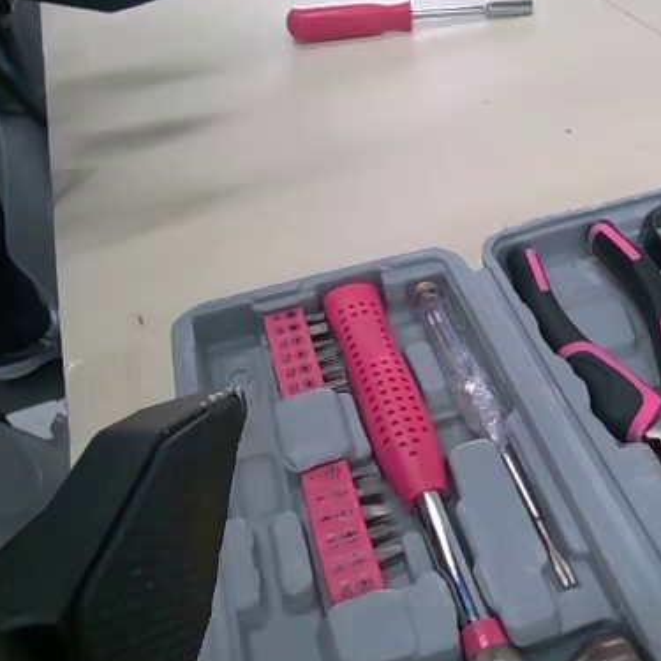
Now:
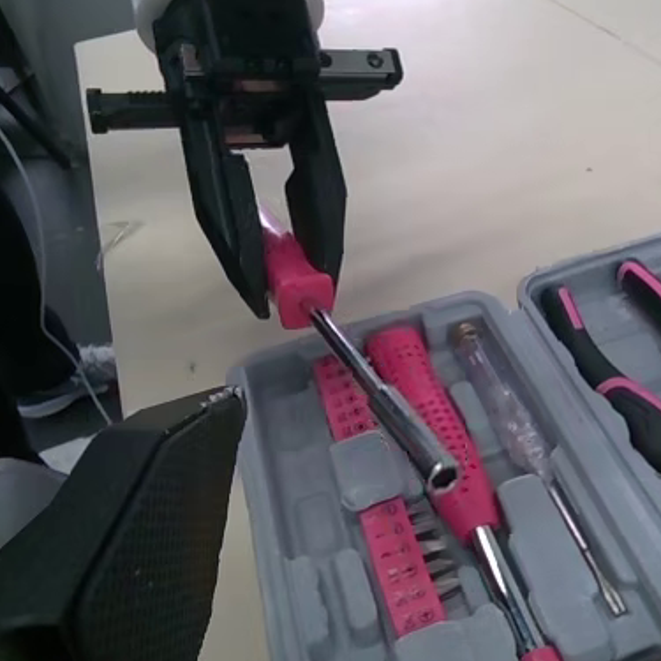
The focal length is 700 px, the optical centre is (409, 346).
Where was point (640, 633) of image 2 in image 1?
[589, 607]
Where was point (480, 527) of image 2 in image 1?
[427, 493]
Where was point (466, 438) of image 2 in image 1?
[419, 399]
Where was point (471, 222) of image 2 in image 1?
[441, 181]
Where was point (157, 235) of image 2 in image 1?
[110, 183]
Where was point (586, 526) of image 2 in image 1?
[539, 494]
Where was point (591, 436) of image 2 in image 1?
[550, 401]
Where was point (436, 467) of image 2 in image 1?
moved
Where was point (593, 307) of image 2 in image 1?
[561, 270]
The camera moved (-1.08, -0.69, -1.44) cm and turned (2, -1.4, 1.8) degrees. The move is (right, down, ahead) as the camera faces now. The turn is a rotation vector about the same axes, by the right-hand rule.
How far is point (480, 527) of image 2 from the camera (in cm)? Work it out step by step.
Same point in image 1: (427, 493)
Lens distortion: small
With the camera's turn undone = (427, 493) rotated by (-2, 1.4, -1.8) degrees = (449, 518)
Parallax in x = 449 − 480 = -31 px
Pixels from centre = 449 − 409 = 40 px
Depth = (focal length × move right − pixels from centre × move ahead) / parallax = (700 × (-1.08) − 40 × (-1.44)) / (-31) = (-756 − (-57.6)) / (-31) = -698.4 / (-31) = 22.5 cm
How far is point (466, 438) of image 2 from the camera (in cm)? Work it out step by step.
Same point in image 1: (419, 399)
Lens distortion: small
With the camera's turn undone = (419, 399) rotated by (-2, 1.4, -1.8) degrees = (438, 423)
Parallax in x = 438 − 466 = -28 px
Pixels from centre = 438 − 409 = 29 px
Depth = (focal length × move right − pixels from centre × move ahead) / parallax = (700 × (-1.08) − 29 × (-1.44)) / (-28) = (-756 − (-41.76)) / (-28) = -714.24 / (-28) = 25.5 cm
